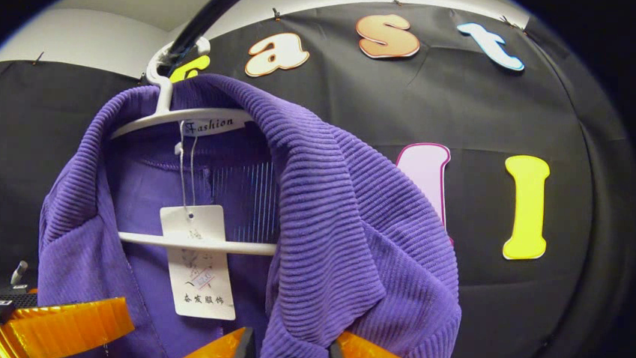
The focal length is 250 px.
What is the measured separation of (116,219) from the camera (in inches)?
4.61

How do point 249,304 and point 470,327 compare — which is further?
point 470,327

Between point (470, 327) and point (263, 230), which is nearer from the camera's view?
point (263, 230)

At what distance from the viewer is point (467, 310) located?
38.3 centimetres

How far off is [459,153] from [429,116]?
12.0 cm

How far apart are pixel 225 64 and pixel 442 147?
2.534ft

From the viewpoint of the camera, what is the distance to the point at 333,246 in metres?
0.090

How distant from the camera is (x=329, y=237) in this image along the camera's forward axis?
0.292 feet

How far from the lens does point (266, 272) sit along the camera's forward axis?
11.6cm

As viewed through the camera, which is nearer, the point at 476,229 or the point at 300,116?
the point at 300,116

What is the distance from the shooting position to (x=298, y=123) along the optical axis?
98 mm

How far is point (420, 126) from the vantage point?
519mm

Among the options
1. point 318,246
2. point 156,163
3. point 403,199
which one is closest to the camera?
point 318,246

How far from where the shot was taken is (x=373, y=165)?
0.110 m

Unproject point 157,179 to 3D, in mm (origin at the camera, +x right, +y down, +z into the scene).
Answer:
(-99, -4, 126)

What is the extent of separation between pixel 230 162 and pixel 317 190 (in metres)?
0.065

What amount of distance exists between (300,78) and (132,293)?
684 mm

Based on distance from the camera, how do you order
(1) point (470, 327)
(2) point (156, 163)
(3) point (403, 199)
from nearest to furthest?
(3) point (403, 199)
(2) point (156, 163)
(1) point (470, 327)

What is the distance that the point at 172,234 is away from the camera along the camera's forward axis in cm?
12.0

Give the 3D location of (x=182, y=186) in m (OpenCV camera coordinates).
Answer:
(-0.080, 0.002, 0.126)

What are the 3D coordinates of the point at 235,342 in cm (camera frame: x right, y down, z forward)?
(-3.9, 9.2, 8.7)

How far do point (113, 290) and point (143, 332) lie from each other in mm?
42

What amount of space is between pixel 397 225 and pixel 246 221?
0.077 metres
